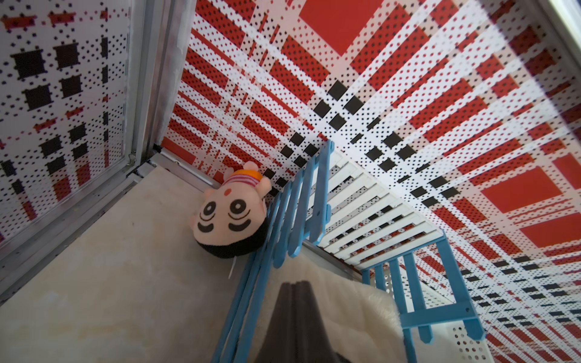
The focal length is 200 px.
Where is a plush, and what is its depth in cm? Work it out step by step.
Location: (228, 224)
Endpoints: (200, 245), (271, 186)
Span in the image = sqrt((271 - 200)^2 + (245 - 186)^2) = 92 px
Actual span ≈ 14.2 cm
Depth = focal length * actual span / span in the image = 200 * 14.2 / 92 = 30.9 cm
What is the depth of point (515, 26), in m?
0.20
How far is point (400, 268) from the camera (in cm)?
47.8
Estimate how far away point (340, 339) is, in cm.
30.5
